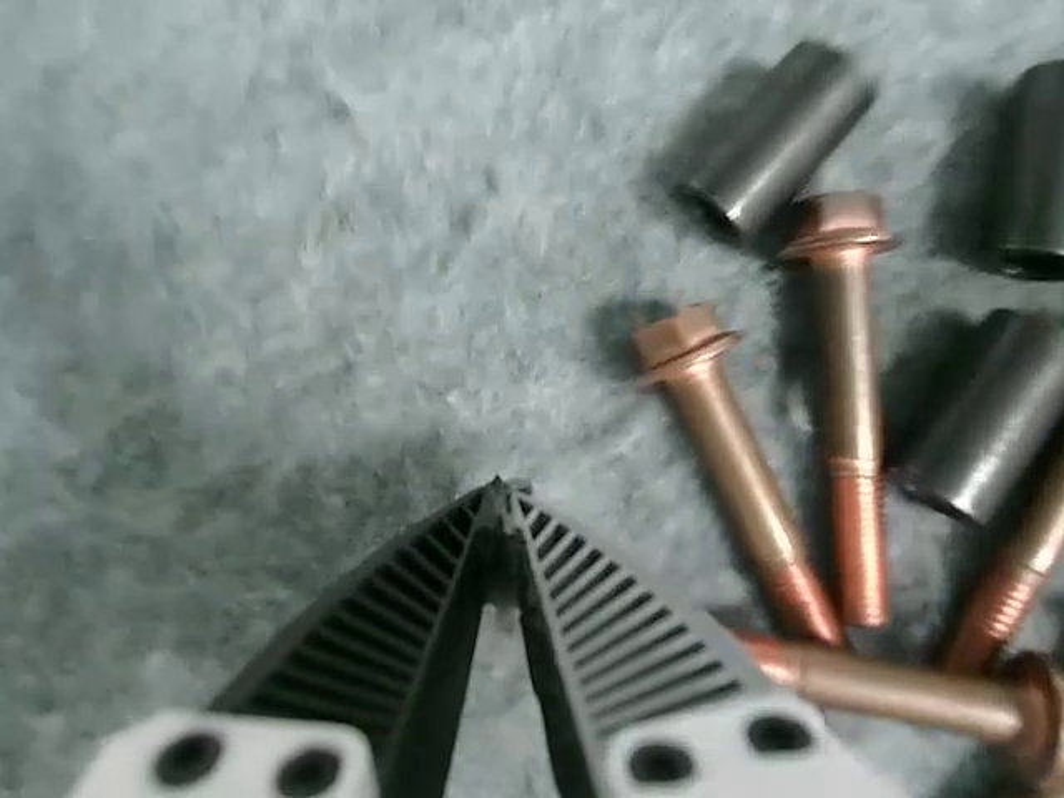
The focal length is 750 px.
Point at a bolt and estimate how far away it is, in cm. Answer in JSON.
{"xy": [732, 474], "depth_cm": 12.8}
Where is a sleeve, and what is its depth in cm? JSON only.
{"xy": [780, 135], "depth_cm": 12.6}
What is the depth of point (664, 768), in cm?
7.3
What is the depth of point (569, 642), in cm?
9.0
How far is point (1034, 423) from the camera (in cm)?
12.1
